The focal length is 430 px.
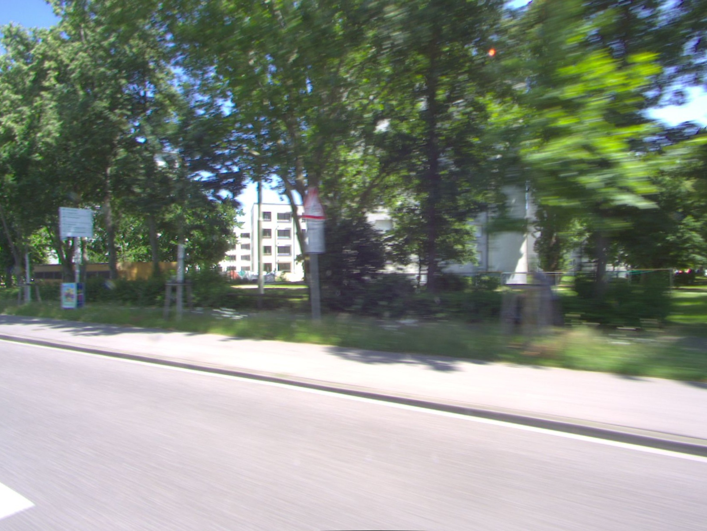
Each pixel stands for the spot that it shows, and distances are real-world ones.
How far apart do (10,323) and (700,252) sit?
46.8 m

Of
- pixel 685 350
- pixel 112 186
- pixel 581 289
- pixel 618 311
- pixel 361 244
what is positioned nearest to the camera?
pixel 685 350

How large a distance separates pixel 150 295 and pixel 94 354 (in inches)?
468

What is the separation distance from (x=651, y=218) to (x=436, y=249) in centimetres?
585

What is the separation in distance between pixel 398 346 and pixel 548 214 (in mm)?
3430

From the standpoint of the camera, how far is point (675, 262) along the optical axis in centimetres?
3617

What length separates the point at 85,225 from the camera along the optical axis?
1662 cm

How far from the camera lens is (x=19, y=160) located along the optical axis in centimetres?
1779

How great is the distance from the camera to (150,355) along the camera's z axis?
821cm

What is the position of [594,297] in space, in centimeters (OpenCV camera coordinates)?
(640, 81, 1121)

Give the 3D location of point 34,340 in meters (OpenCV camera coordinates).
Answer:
(-7.63, 1.73, 10.73)

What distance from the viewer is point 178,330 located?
38.1ft

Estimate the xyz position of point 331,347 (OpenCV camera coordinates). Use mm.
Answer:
(-430, 1580, 8681)

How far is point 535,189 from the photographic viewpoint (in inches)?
277

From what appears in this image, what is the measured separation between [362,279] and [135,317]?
7.17 meters

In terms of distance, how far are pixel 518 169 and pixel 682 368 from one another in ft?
13.7

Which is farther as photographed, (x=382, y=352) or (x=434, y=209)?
(x=434, y=209)

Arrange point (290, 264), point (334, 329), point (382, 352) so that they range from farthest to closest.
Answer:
point (290, 264)
point (334, 329)
point (382, 352)

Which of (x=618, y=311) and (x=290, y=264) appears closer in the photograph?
(x=618, y=311)

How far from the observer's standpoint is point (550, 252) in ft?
135

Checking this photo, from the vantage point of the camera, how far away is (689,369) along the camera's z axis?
5894mm

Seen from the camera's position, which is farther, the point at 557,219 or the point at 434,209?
the point at 434,209

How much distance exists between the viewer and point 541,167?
20.8ft
